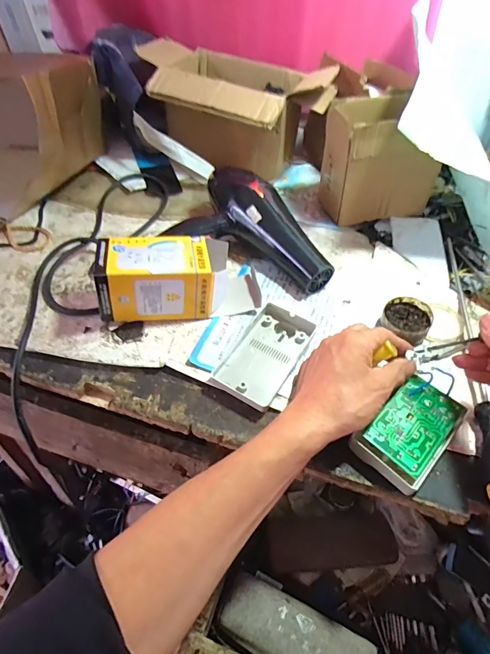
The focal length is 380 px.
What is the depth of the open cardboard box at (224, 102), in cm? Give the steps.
Opposite edges: (138, 56), (336, 88)
Physical size ≈ 34.6 cm
Size in pixels = √((336 − 138)² + (88 − 56)²) = 201 px
Depth = focal length × physical size ÷ size in pixels = 380 × 34.6 ÷ 201 = 65.4 cm
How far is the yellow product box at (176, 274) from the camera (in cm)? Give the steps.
Opposite edges: (94, 282), (254, 274)
Physical size ≈ 18.5 cm
Size in pixels = √((254 − 94)² + (282 − 274)²) = 160 px
Depth = focal length × physical size ÷ size in pixels = 380 × 18.5 ÷ 160 = 43.9 cm
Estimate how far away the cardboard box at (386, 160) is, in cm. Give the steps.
Opposite edges: (382, 95), (382, 219)
Physical size ≈ 18.4 cm
Size in pixels = 219 − 95 = 124 px
Depth = focal length × physical size ÷ size in pixels = 380 × 18.4 ÷ 124 = 56.4 cm
